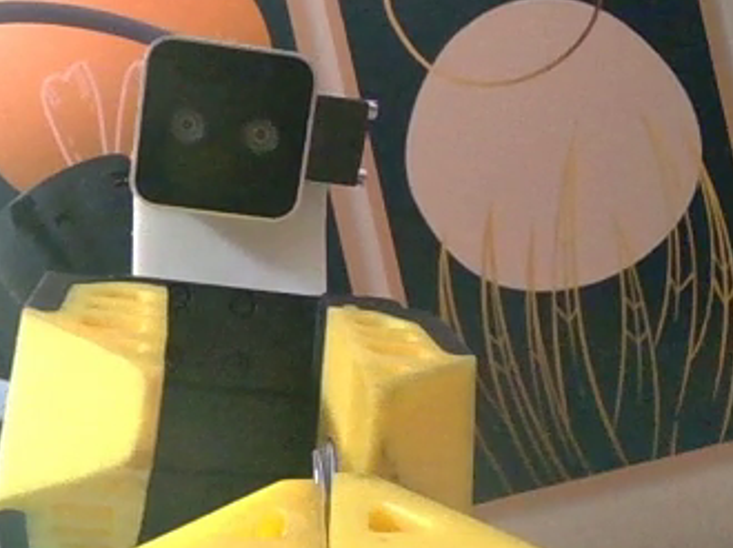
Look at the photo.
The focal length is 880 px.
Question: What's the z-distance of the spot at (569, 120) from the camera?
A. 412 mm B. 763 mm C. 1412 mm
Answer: B.

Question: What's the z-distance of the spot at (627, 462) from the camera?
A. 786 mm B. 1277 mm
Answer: A.

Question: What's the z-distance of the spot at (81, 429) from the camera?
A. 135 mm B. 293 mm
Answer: A.

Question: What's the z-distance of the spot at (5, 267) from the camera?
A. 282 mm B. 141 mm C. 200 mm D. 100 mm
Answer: A.

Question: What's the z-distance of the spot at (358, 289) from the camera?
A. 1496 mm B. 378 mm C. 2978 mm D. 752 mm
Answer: D.

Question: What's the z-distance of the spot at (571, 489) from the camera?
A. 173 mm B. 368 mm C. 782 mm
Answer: C.

